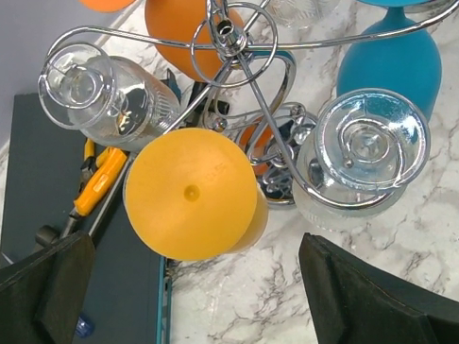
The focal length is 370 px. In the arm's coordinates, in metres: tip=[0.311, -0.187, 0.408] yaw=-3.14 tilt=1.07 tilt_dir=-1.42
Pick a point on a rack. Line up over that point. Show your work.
Rack: at (237, 49)
Going straight down, the gripper lands at: (226, 247)
Error right in the image: about 0.006 m
Error up in the image: about 0.120 m
Image right, in the arm's axes = (cos(yaw), sin(yaw)) = (cos(-3.14), sin(-3.14)) = (-1.000, -0.002)
Image up, in the arm's axes = (-sin(yaw), cos(yaw)) = (0.002, -1.000)
Move = error right * image right + error up * image up = 0.006 * (-1.000, -0.002) + 0.120 * (0.002, -1.000) = (-0.006, -0.120) m
New position = tip + move = (0.311, -0.187) + (-0.006, -0.120) = (0.305, -0.307) m
Length of the move = sqrt((-0.006)^2 + (-0.120)^2) = 0.120 m
Lined up already (within 0.02 m)? 0.120 >= 0.02, so no
